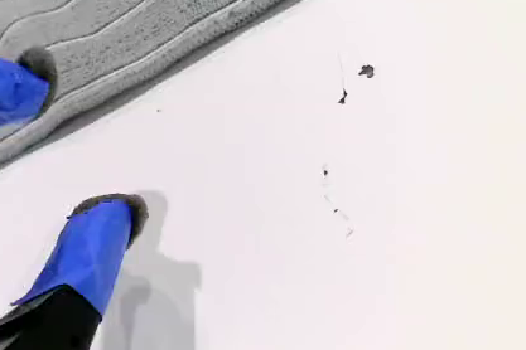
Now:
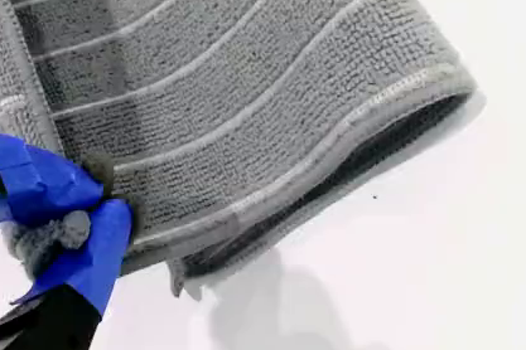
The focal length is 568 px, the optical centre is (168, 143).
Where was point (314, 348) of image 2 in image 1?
[44, 245]
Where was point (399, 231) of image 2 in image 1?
[150, 146]
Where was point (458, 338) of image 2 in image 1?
[154, 249]
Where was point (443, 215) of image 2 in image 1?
[186, 136]
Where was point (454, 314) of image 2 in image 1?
[160, 226]
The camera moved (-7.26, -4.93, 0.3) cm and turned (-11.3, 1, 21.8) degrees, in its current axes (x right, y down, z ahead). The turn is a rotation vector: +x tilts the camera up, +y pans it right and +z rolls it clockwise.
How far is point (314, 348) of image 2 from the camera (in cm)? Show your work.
In image 1: (44, 245)
Lens distortion: small
Without the rotation = (44, 245) rotated by (11.3, -1, -21.8) degrees = (62, 174)
Shift in x = 62 - 314 = -252 px
Pixels from centre = 62 - 168 = -106 px
Depth = (focal length * move right - pixels from centre * move ahead) / shift = (568 * (-7.26) - (-106) * 0.3) / (-252) = (-4123.68 - (-31.8)) / (-252) = -4091.88 / (-252) = 16.2 cm
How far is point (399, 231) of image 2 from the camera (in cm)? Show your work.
In image 1: (150, 146)
Lens distortion: small
Without the rotation = (150, 146) rotated by (11.3, -1, -21.8) degrees = (121, 44)
Shift in x = 121 - 399 = -278 px
Pixels from centre = 121 - 168 = -47 px
Depth = (focal length * move right - pixels from centre * move ahead) / shift = (568 * (-7.26) - (-47) * 0.3) / (-278) = (-4123.68 - (-14.1)) / (-278) = -4109.58 / (-278) = 14.8 cm
